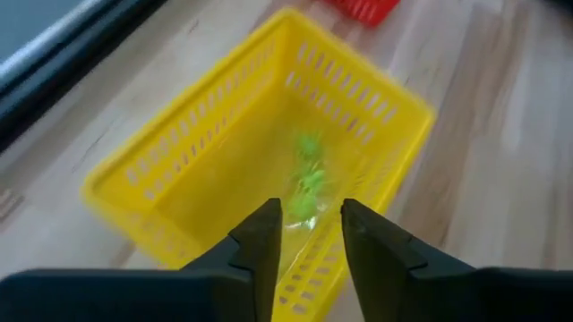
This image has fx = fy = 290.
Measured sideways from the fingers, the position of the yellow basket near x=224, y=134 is 5.3 cm to the left.
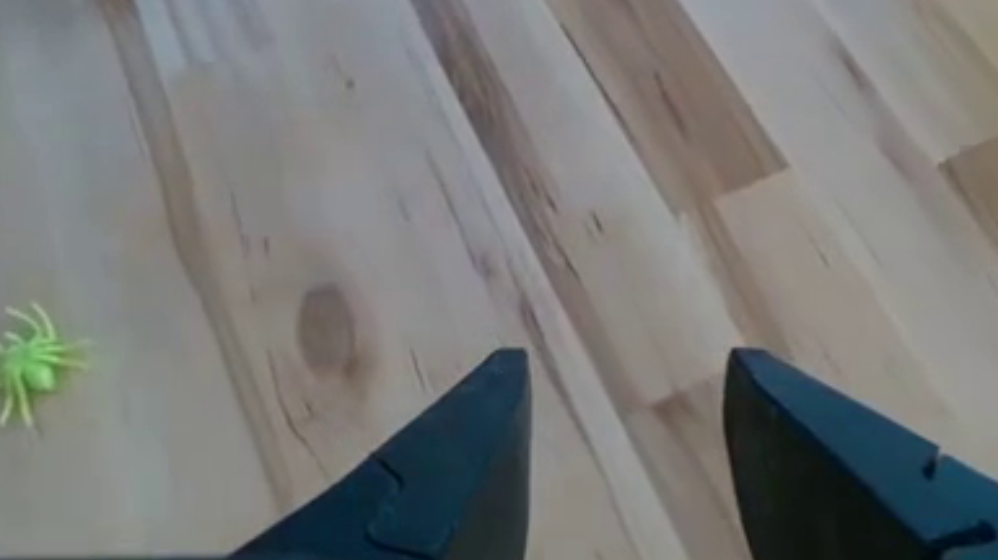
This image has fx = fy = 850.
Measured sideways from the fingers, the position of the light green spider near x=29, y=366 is 16.1 cm to the left.
